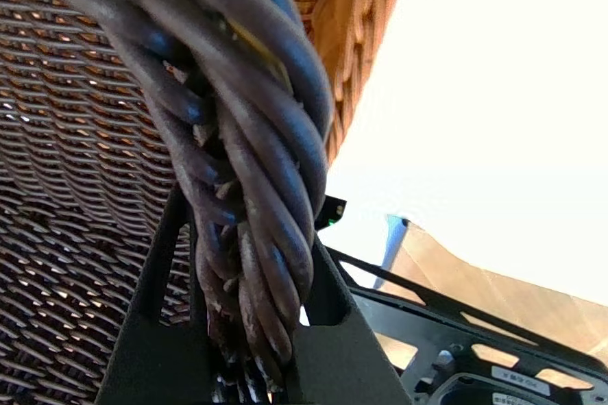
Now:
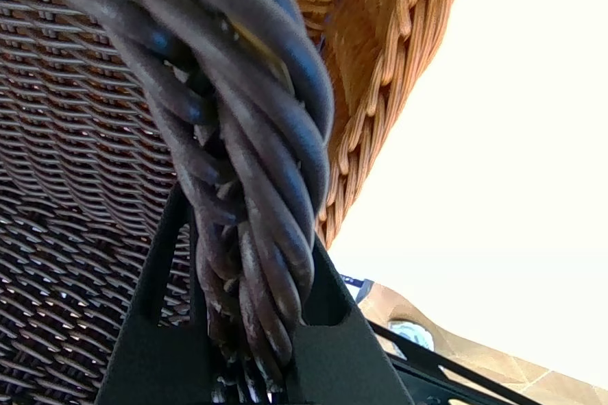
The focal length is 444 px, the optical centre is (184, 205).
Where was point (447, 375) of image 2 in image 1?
[469, 320]
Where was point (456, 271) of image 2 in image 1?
[472, 209]
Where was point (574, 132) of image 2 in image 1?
[586, 44]
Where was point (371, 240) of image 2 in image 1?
[386, 181]
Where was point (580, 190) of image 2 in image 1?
[595, 108]
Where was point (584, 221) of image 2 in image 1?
[601, 141]
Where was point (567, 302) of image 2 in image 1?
[588, 233]
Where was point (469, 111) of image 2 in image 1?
[478, 32]
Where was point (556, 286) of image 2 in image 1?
[575, 216]
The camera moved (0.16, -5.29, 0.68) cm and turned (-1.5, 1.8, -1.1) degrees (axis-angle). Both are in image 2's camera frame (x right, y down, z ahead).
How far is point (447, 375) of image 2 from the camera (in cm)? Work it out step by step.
Same point in image 1: (469, 320)
Lens distortion: small
Corrected for the turn = (469, 320) rotated by (1.5, -1.8, 1.1) degrees = (446, 311)
Disparity in y = 311 - 375 = -64 px
Pixels from centre = 311 - 205 = 106 px
Depth = (focal length × move down - pixels from centre × move ahead) / disparity = (444 × (-5.29) - 106 × 0.68) / (-64) = (-2348.76 - 72.08) / (-64) = -2420.84 / (-64) = 37.8 cm
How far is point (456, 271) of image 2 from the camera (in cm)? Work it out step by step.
Same point in image 1: (472, 209)
Lens distortion: small
Corrected for the turn = (472, 209) rotated by (1.5, -1.8, 1.1) degrees = (453, 203)
Disparity in y = 203 - 271 = -68 px
Pixels from centre = 203 - 205 = -2 px
Depth = (focal length × move down - pixels from centre × move ahead) / disparity = (444 × (-5.29) - (-2) × 0.68) / (-68) = (-2348.76 - (-1.36)) / (-68) = -2347.4 / (-68) = 34.5 cm
